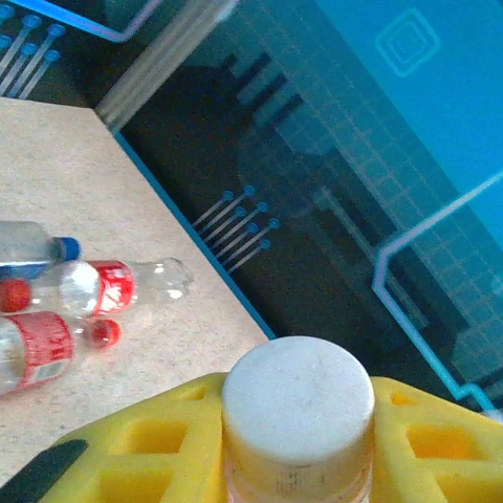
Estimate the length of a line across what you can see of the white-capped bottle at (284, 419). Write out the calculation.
Actual span ≈ 2.8 cm
Opposite edges: (223, 419), (372, 419)
Span in the image = 372 - 223 = 149 px
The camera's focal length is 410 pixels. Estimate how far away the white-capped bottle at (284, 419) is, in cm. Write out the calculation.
Distance from the camera = focal length × actual span / span in the image = 410 × 2.8 / 149 = 7.7 cm
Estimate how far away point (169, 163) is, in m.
0.760
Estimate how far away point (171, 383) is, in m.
0.500
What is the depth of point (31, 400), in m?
0.362
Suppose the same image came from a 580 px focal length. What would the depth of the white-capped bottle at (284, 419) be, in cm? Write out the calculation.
Distance from the camera = focal length × actual span / span in the image = 580 × 2.8 / 149 = 10.9 cm
